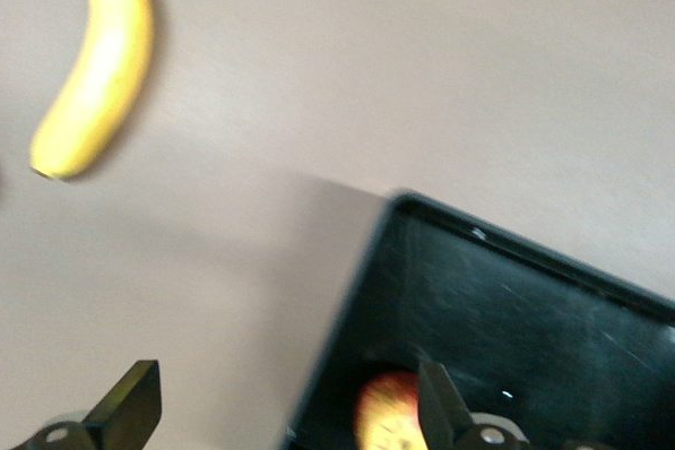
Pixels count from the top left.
Would the banana at pixel <101, 89> be left of centre in a horizontally flipped copy of this image?
No

Fill the blank with left or right so the sentence is incorrect for the camera view: 'The gripper is not to the ___ of the banana at pixel <101, 89>.'
Right

To keep clear of the apple at pixel <387, 430>, should the operator jog the gripper to the left or right, as seen in the camera image?
Left

If the apple at pixel <387, 430> were slid right in the camera's view with the gripper held still, would the two get closer?
No

